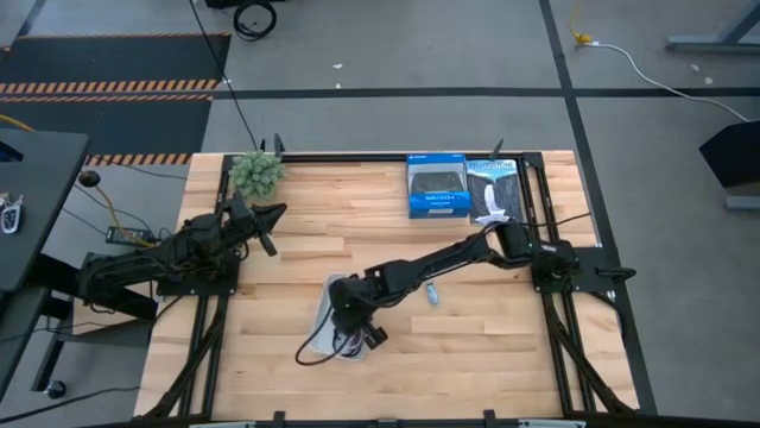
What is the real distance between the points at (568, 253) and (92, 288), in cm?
109.4
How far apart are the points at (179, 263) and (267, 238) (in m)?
0.196
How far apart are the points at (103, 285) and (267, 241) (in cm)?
38.8
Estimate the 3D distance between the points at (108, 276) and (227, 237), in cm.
27.2
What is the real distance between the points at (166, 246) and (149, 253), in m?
0.043
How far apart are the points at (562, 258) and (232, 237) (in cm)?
75.5
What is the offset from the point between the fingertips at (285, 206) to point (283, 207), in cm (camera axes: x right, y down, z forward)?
-0.3, 0.3, -1.0
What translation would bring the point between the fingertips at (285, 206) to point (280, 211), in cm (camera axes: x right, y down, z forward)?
-0.7, 1.2, -1.7
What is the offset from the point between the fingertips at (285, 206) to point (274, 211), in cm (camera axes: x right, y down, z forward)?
-2.5, 1.2, -0.5
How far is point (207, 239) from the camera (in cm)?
78.9
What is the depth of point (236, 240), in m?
0.870
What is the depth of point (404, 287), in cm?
75.3
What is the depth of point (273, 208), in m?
0.919
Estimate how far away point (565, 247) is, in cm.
90.2
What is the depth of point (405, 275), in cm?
75.6
